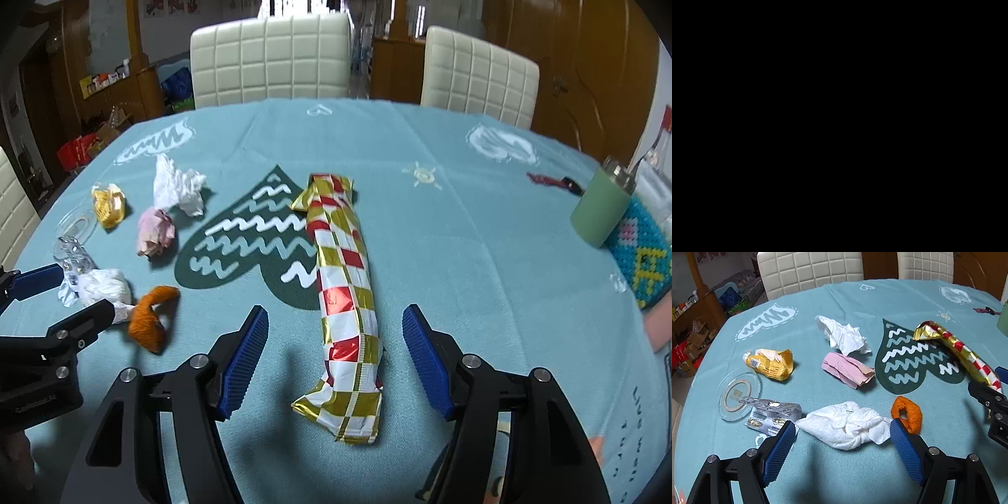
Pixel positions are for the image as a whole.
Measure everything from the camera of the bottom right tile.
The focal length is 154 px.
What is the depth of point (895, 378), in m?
0.18
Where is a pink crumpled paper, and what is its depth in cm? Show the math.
Pixel: (848, 371)
Endpoints: (841, 381), (854, 358)
Apparent size = sqrt((854 - 841)^2 + (381 - 358)^2) = 26 px
Actual size ≈ 3.0 cm
Distance = focal length * actual size / apparent size = 154 * 3.0 / 26 = 17.8 cm
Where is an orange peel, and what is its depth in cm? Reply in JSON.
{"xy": [907, 413], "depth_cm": 12.4}
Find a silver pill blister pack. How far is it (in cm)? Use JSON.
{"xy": [773, 416], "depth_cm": 16.0}
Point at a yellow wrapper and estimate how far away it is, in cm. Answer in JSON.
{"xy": [770, 363], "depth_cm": 19.2}
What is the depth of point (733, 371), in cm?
22.1
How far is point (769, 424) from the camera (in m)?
0.15
